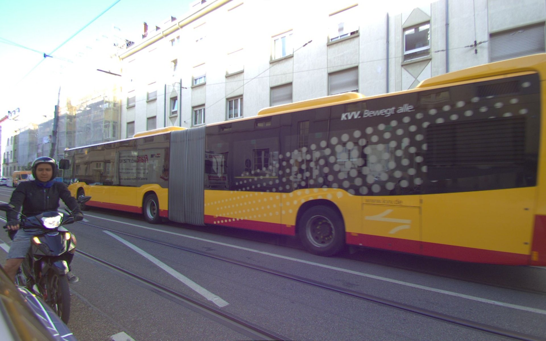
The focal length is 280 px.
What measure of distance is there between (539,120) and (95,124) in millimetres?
35519

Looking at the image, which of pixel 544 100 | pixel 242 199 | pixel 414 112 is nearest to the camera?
pixel 544 100

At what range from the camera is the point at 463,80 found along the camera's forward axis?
13.2ft

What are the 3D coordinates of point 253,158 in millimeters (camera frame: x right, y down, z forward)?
(-500, -341, 9521)

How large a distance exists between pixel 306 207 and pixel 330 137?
5.48 feet

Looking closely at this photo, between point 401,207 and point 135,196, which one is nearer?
point 401,207

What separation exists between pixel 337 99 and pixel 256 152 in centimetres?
431

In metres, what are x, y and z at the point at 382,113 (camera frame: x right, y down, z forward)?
(1.83, -0.87, 4.54)

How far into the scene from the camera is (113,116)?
31368 mm

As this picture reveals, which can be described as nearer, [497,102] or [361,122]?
[497,102]

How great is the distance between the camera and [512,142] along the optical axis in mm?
3743

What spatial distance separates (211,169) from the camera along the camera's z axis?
7224mm

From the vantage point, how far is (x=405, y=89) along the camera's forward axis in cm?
457

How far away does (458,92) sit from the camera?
13.2 ft

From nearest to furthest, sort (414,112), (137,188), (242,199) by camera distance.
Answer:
(414,112), (242,199), (137,188)

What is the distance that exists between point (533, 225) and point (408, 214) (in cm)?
141

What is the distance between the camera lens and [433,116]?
421cm

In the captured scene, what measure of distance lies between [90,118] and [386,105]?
3553 centimetres

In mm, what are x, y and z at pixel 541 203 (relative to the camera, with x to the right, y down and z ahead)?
(3335, 401, 3473)

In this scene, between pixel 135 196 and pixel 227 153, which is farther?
pixel 135 196

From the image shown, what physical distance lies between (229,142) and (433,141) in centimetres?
440

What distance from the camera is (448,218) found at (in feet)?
13.2

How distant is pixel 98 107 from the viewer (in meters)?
30.5
